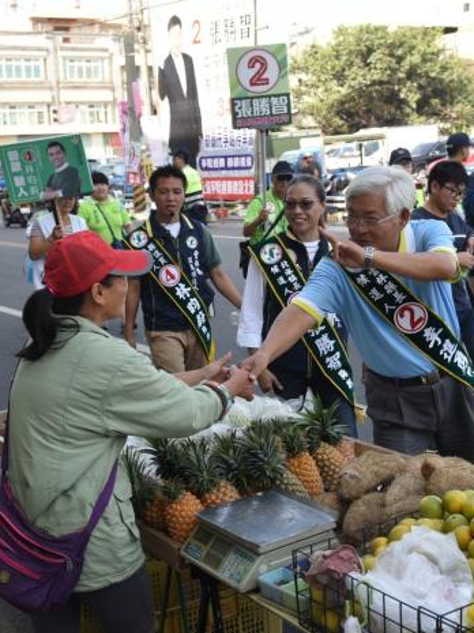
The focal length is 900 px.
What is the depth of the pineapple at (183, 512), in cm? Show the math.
Endpoints: (191, 492), (169, 536)
True size ≈ 17.2 cm
Size in the image = √((191 − 169)² + (536 − 492)²) = 49 px
Depth = focal length × true size ÷ size in the image = 900 × 17.2 ÷ 49 = 315.9 cm
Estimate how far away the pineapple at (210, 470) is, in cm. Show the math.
Endpoints: (184, 440), (222, 504)
True size ≈ 26.7 cm
Size in the image = √((222 − 184)² + (504 − 440)²) = 74 px
Depth = focal length × true size ÷ size in the image = 900 × 26.7 ÷ 74 = 324.7 cm
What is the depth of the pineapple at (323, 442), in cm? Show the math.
Endpoints: (314, 402), (336, 489)
True size ≈ 36.8 cm
Size in the image = √((336 − 314)² + (489 − 402)²) = 90 px
Depth = focal length × true size ÷ size in the image = 900 × 36.8 ÷ 90 = 368.0 cm
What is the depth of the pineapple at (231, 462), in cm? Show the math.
Endpoints: (229, 430), (239, 494)
True size ≈ 24.0 cm
Size in the image = √((239 − 229)² + (494 − 430)²) = 65 px
Depth = focal length × true size ÷ size in the image = 900 × 24.0 ÷ 65 = 332.3 cm
